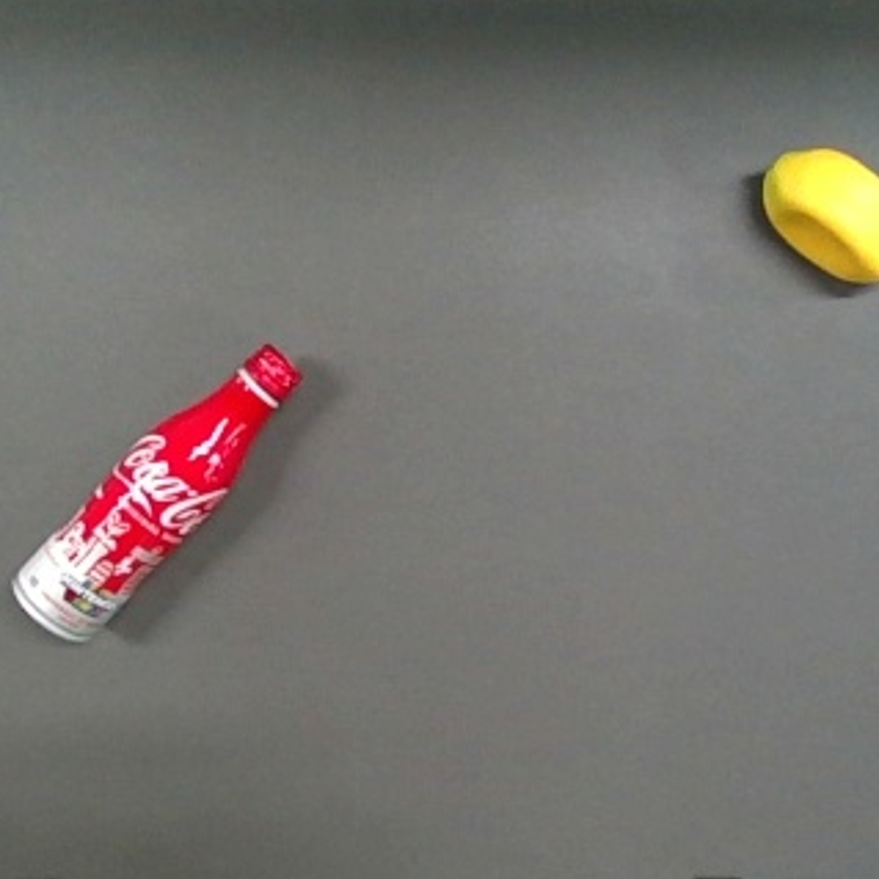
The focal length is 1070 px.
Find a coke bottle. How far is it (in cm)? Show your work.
Position in the image: (166, 486)
Edge pixels: (37, 621), (288, 358)
Apparent size = sqrt((288 - 37)^2 + (621 - 358)^2) = 364 px
Physical size ≈ 19.2 cm
Distance = focal length * physical size / apparent size = 1070 * 19.2 / 364 = 56.4 cm
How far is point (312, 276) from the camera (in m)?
0.586
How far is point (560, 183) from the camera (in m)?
0.580
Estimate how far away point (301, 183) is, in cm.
58.0
